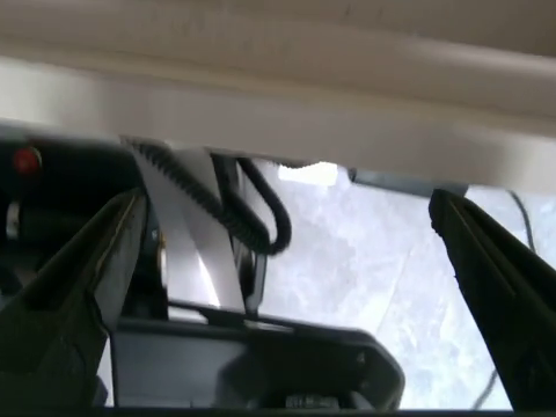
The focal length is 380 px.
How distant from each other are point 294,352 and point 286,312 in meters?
0.608

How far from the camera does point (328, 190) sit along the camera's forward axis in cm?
72.3

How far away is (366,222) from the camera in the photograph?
0.758 m

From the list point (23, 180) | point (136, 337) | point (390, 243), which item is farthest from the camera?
point (390, 243)

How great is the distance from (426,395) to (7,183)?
1068mm

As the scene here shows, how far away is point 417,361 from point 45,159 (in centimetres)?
92.9

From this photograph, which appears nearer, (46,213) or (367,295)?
(46,213)

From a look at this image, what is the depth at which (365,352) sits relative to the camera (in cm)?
28.5

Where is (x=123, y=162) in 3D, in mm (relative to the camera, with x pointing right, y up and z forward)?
(-183, 54, 440)

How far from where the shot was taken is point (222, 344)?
11.06 inches

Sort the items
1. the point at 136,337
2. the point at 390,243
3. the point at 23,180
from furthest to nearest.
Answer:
the point at 390,243
the point at 23,180
the point at 136,337

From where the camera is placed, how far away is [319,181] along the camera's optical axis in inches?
28.30

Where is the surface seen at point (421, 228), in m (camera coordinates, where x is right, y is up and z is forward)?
(0.283, -0.040, 0.763)

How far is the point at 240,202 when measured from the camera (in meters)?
0.473

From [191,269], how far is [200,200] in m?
0.107

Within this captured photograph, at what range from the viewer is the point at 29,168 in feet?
1.410

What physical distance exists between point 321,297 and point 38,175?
615 millimetres

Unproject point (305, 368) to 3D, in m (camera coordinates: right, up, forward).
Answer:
(0.020, -0.119, 0.281)

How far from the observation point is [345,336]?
289 millimetres

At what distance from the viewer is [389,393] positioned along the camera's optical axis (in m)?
0.287

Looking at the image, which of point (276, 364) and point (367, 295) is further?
point (367, 295)

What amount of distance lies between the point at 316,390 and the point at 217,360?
7.7cm

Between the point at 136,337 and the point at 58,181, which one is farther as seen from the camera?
the point at 58,181
